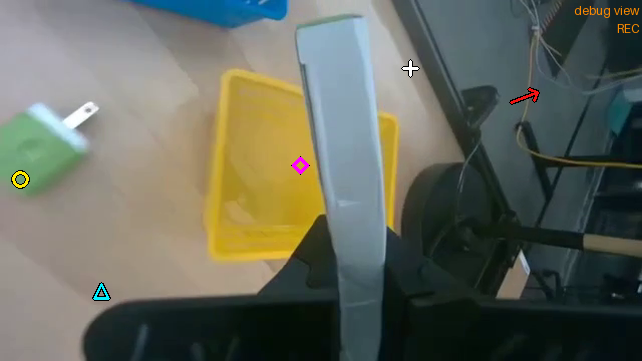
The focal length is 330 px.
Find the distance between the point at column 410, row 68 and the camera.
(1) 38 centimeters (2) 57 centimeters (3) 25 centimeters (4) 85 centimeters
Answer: (1) 38 centimeters
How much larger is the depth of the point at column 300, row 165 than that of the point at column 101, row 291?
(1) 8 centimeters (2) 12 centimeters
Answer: (1) 8 centimeters
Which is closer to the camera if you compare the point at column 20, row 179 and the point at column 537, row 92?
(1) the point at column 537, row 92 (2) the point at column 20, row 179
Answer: (2) the point at column 20, row 179
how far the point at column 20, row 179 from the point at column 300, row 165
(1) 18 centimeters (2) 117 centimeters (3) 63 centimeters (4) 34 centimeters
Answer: (1) 18 centimeters
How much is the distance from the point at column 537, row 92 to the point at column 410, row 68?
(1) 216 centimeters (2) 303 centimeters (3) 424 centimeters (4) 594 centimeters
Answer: (2) 303 centimeters
